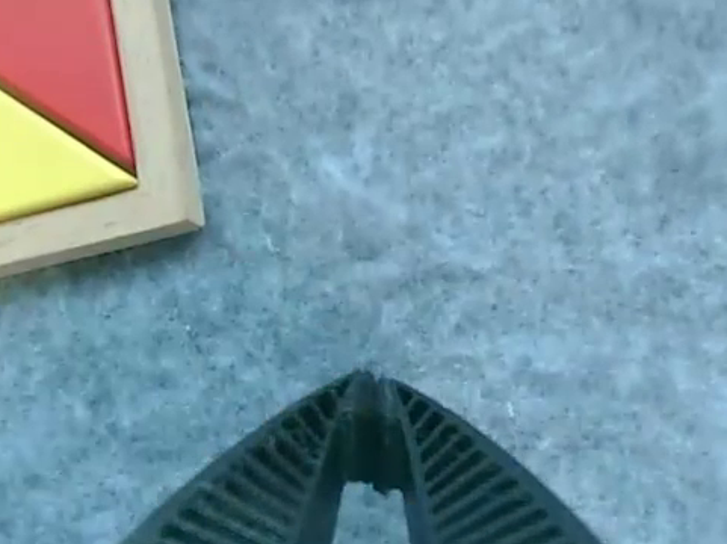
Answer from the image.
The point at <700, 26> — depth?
It's 13.1 centimeters away.
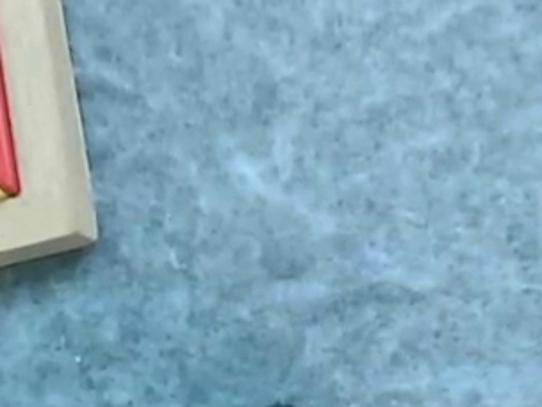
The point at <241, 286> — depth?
It's 14.1 centimeters away.
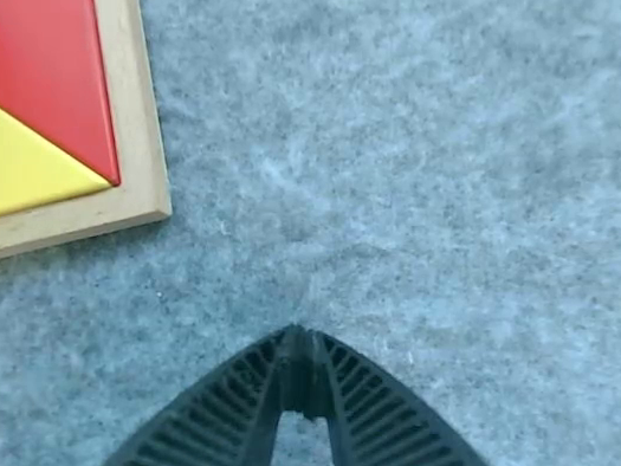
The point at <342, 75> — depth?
It's 14.5 centimeters away.
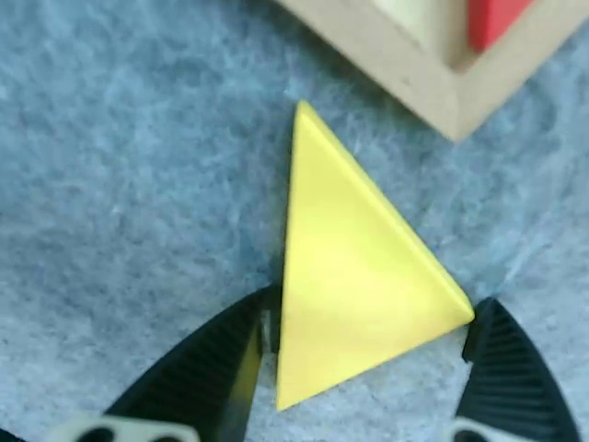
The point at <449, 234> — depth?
It's 10.0 centimeters away.
